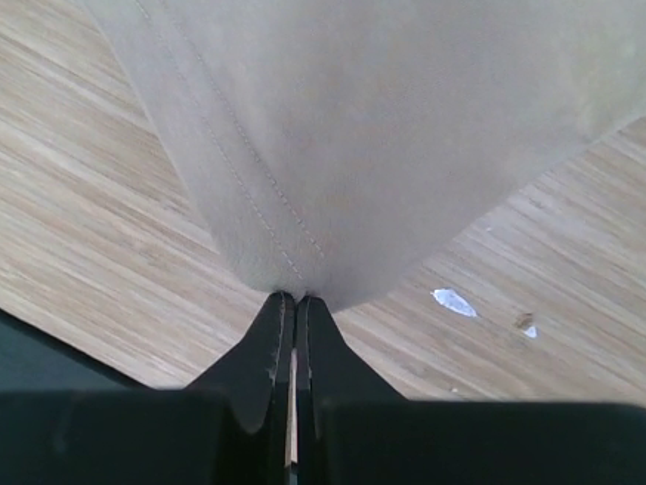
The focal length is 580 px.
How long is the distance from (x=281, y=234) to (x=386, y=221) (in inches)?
1.47

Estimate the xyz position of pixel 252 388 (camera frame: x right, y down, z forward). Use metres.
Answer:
(-0.011, 0.022, 0.085)

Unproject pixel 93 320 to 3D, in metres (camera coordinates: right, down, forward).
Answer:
(-0.091, 0.031, 0.226)

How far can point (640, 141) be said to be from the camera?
0.191 meters

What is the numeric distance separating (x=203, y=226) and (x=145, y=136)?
0.124ft

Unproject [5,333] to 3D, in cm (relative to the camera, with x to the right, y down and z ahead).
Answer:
(-12.8, 3.7, 22.8)

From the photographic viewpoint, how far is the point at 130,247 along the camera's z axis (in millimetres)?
215

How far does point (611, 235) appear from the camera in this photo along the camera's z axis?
0.201 m

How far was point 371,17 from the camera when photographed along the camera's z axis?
18.3cm

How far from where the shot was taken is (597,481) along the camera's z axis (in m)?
0.032

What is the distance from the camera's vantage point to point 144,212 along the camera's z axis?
0.690 feet

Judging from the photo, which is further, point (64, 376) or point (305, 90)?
point (64, 376)

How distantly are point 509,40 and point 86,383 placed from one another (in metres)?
0.203

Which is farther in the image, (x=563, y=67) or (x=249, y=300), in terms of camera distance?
(x=249, y=300)

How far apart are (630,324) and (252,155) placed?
0.487 feet

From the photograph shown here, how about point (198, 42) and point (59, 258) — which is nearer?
point (198, 42)

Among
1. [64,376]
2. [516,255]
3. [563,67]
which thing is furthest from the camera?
[64,376]

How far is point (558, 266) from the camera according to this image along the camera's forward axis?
20.6 centimetres

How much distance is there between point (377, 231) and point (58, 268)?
123 mm

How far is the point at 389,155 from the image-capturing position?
196mm

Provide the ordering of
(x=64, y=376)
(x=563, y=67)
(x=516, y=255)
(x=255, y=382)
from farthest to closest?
(x=64, y=376)
(x=516, y=255)
(x=563, y=67)
(x=255, y=382)

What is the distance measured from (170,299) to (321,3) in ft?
0.392

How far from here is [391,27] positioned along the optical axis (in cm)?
18.3
